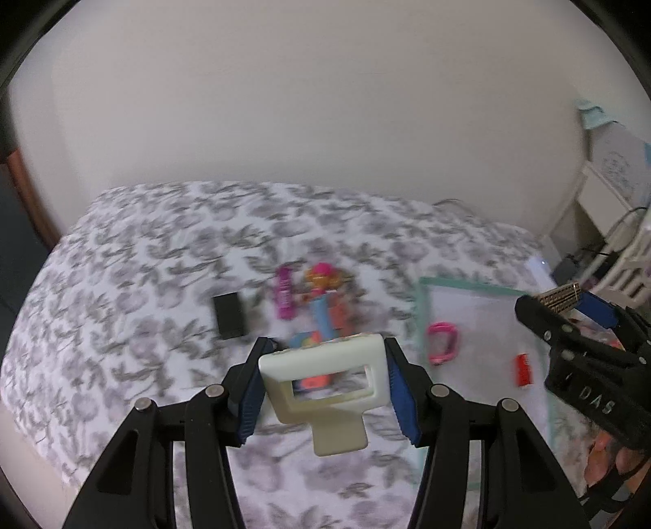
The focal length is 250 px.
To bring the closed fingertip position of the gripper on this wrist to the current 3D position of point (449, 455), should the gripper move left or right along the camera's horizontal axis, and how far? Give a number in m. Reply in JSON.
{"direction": "right", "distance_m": 0.032}

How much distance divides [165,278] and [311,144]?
0.383 metres

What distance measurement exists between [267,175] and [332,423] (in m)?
0.547

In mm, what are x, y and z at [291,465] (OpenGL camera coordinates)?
(-36, -202, -216)

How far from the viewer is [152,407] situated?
6.1 cm

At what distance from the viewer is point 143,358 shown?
0.877 feet

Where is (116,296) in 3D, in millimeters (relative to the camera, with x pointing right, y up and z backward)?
(-355, -28, -318)

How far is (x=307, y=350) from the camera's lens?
0.316ft

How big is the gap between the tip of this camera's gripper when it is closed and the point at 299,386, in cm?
16.9

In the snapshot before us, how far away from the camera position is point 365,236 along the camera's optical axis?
428mm

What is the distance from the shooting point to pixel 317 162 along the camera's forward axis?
500 mm

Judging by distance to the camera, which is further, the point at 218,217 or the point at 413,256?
the point at 218,217

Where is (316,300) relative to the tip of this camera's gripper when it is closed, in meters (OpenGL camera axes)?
(-0.009, 0.011, -0.156)

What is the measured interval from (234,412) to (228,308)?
24.6 centimetres

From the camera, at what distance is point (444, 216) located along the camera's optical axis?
488 mm

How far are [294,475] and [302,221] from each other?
0.394 metres

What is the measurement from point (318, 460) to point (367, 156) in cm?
53.3

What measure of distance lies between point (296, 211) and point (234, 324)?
0.844 feet

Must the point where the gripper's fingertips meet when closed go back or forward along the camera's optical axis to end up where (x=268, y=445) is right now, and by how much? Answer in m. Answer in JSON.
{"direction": "forward", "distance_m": 0.098}

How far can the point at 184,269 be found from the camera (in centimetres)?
36.3

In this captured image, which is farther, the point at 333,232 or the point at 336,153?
the point at 336,153

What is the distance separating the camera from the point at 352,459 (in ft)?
0.734

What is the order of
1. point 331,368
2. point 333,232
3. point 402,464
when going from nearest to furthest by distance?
point 331,368, point 402,464, point 333,232

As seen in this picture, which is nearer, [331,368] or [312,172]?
[331,368]

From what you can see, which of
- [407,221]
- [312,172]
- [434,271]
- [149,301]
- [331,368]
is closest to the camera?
[331,368]

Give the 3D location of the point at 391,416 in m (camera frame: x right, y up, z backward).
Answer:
(0.079, -0.160, -0.256)

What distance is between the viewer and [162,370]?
0.263m
